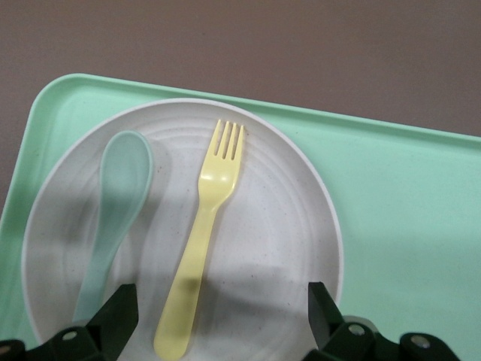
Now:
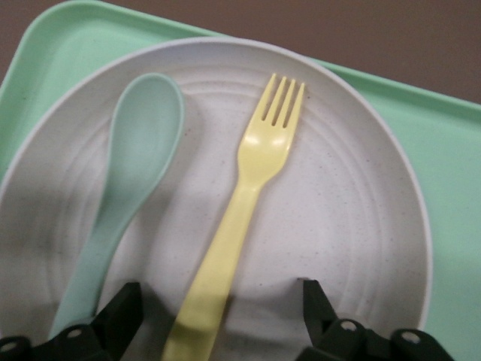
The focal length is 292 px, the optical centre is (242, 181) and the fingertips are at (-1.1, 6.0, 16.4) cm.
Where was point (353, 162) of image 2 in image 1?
[288, 181]
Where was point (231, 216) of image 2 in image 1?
[196, 233]
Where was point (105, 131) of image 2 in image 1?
[97, 176]
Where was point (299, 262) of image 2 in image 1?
[252, 263]
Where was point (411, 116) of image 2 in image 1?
[337, 136]
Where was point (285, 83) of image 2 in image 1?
[229, 126]
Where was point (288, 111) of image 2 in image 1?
[234, 146]
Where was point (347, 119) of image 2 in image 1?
[278, 149]
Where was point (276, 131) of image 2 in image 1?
[226, 163]
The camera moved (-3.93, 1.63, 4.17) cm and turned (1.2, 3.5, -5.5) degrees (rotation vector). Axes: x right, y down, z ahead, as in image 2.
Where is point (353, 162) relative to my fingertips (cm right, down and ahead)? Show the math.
Match in image 1: (288, 181)
Lens distortion: small
Corrected for the turn = (288, 181) rotated by (-1.2, -3.5, 5.5) degrees = (269, 191)
Disparity in x = 269 - 353 = -84 px
Pixels from centre = 269 - 242 = 27 px
Depth = (focal length · move right - pixels from centre · move ahead) / disparity = (292 · (-3.93) - 27 · 4.17) / (-84) = (-1147.56 - 112.59) / (-84) = -1260.15 / (-84) = 15.0 cm
Right of the camera = (x - centre x) · depth / focal length = (353 - 242) · 15.0 / 292 = 5.7 cm
Down from the camera = (y - centre y) · depth / focal length = (162 - 181) · 15.0 / 292 = -1.0 cm
From the fingertips = (right, down, depth) - fingertips = (5.7, -1.0, 15.0) - (-1.1, 6.0, 16.4) = (6.8, -7.0, -1.4) cm
Between the fingers? no
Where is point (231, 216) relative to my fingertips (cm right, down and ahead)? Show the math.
Match in image 1: (196, 233)
Lens distortion: small
Corrected for the turn = (196, 233) rotated by (-1.2, -3.5, 5.5) degrees = (172, 234)
Disparity in x = 172 - 231 = -59 px
Pixels from centre = 172 - 242 = -70 px
Depth = (focal length · move right - pixels from centre · move ahead) / disparity = (292 · (-3.93) - (-70) · 4.17) / (-59) = (-1147.56 - (-291.9)) / (-59) = -855.66 / (-59) = 14.5 cm
Right of the camera = (x - centre x) · depth / focal length = (231 - 242) · 14.5 / 292 = -0.5 cm
Down from the camera = (y - centre y) · depth / focal length = (216 - 181) · 14.5 / 292 = 1.7 cm
From the fingertips = (right, down, depth) - fingertips = (-0.5, 1.7, 14.5) - (-1.1, 6.0, 16.4) = (0.6, -4.3, -1.9) cm
Between the fingers? no
